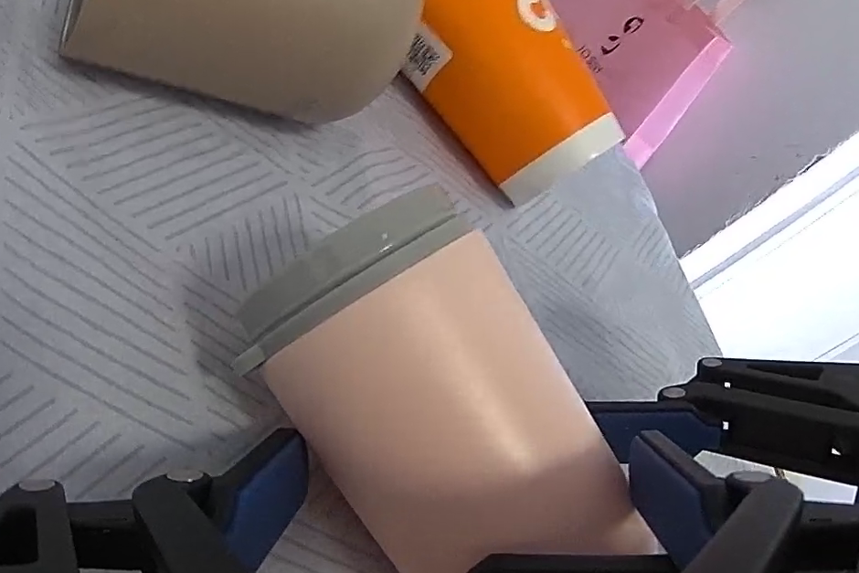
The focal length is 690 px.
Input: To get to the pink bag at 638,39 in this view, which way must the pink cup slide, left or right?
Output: right
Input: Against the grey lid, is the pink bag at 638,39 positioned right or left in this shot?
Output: right
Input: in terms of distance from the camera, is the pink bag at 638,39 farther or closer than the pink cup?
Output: farther
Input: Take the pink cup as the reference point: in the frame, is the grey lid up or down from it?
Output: up
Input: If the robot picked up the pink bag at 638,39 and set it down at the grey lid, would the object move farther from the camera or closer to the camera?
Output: closer
